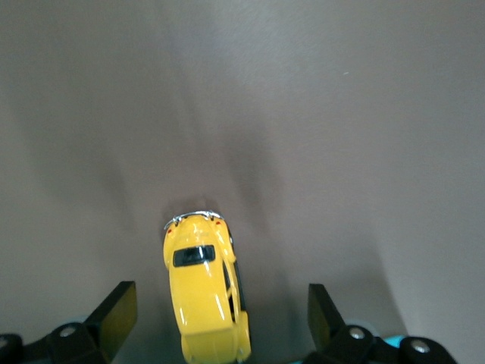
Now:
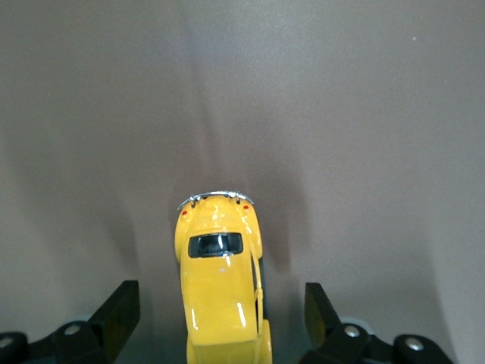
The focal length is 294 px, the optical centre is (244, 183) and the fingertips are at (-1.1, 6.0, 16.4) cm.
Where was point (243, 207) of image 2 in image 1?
[216, 223]
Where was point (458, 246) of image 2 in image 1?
[398, 238]
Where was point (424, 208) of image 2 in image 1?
[368, 210]
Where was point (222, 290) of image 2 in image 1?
[203, 291]
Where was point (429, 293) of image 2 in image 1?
[379, 280]
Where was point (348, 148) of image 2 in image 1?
[303, 163]
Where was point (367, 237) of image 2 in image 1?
[324, 237]
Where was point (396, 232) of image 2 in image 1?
[347, 231]
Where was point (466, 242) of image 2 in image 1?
[405, 235]
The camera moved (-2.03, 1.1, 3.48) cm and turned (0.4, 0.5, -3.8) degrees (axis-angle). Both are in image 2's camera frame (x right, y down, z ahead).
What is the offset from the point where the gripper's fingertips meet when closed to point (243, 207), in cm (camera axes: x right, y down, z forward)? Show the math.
Same point in image 1: (216, 223)
Lens distortion: small
Without the rotation = (216, 223) rotated by (-0.4, -0.5, 3.8) degrees = (211, 223)
Parallax in x = 211 - 243 = -32 px
Pixels from centre = 211 - 244 = -33 px
Depth = (focal length * move right - pixels from centre * move ahead) / parallax = (294 * (-2.03) - (-33) * 3.48) / (-32) = (-596.82 - (-114.84)) / (-32) = -481.98 / (-32) = 15.1 cm
Right of the camera = (x - centre x) * depth / focal length = (243 - 244) * 15.1 / 294 = -0.1 cm
Down from the camera = (y - centre y) * depth / focal length = (207 - 183) * 15.1 / 294 = 1.2 cm
Offset = (right, down, depth) - fingertips = (-0.1, 1.2, 15.1) - (-1.1, 6.0, 16.4) = (1.0, -4.8, -1.3) cm
Would closing now pinch that exact spot? no
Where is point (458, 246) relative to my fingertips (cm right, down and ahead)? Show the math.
Same point in image 1: (398, 238)
Lens distortion: small
Without the rotation = (398, 238) rotated by (-0.4, -0.5, 3.8) degrees = (391, 250)
Parallax in x = 391 - 458 = -67 px
Pixels from centre = 391 - 244 = 147 px
Depth = (focal length * move right - pixels from centre * move ahead) / parallax = (294 * (-2.03) - 147 * 3.48) / (-67) = (-596.82 - 511.56) / (-67) = -1108.38 / (-67) = 16.5 cm
Right of the camera = (x - centre x) * depth / focal length = (458 - 244) * 16.5 / 294 = 12.0 cm
Down from the camera = (y - centre y) * depth / focal length = (246 - 183) * 16.5 / 294 = 3.5 cm
Offset = (right, down, depth) - fingertips = (12.0, 3.5, 16.5) - (-1.1, 6.0, 16.4) = (13.1, -2.5, 0.1) cm
Would closing now pinch that exact spot? no
